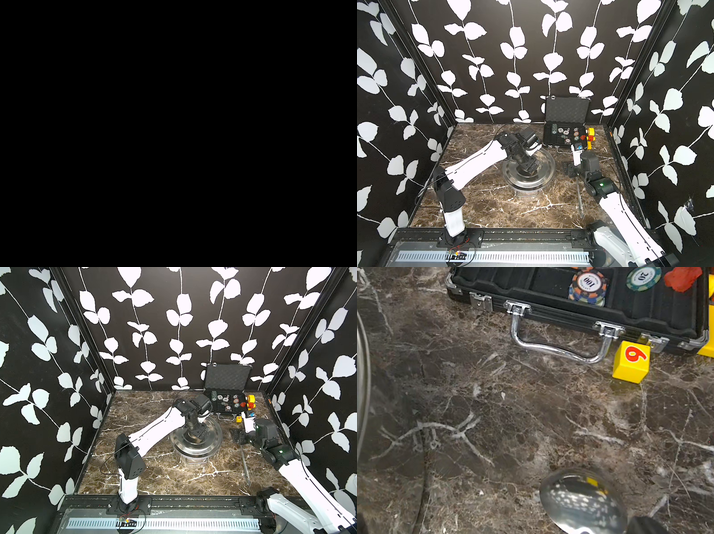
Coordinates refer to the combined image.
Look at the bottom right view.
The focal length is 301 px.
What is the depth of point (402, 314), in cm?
37.8
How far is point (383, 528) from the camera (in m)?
0.27
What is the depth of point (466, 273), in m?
0.37
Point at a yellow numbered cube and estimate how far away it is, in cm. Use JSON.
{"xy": [631, 359], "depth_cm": 29.7}
